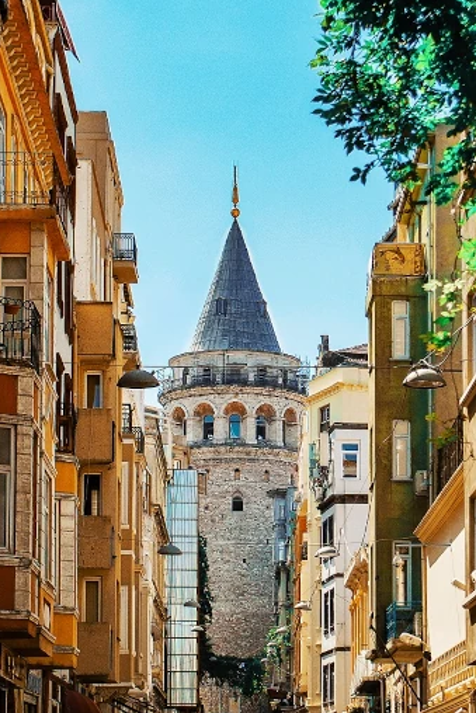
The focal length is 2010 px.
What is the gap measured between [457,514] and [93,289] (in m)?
15.4

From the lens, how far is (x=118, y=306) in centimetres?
5566

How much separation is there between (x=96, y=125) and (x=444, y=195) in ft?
135

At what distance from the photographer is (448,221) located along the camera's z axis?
134ft

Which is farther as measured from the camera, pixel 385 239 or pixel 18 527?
pixel 385 239

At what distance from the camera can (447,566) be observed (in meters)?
36.9

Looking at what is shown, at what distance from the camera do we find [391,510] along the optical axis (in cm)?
4502

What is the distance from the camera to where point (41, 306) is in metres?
29.8

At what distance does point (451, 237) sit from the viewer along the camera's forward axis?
4074 centimetres

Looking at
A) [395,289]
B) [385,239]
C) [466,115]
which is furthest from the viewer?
[385,239]

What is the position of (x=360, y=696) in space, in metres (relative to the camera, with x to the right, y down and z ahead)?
(3.76, 10.47, 61.94)

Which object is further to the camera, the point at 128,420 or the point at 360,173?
the point at 128,420

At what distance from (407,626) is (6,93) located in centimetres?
1730

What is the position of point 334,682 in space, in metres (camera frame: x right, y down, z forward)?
(3.65, 12.29, 75.86)

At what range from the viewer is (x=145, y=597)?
67.8m

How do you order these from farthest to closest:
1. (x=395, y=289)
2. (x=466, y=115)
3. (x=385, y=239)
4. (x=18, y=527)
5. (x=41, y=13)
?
(x=385, y=239) > (x=395, y=289) > (x=41, y=13) > (x=18, y=527) > (x=466, y=115)

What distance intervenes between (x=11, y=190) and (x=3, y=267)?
2.10 m

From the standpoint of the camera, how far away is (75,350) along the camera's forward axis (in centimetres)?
4208

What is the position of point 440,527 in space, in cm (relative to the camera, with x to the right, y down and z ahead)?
(383, 323, 3808)

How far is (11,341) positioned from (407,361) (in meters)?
17.2

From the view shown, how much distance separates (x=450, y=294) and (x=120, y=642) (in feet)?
130

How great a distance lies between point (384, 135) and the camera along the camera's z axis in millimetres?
12007

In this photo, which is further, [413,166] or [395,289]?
[395,289]
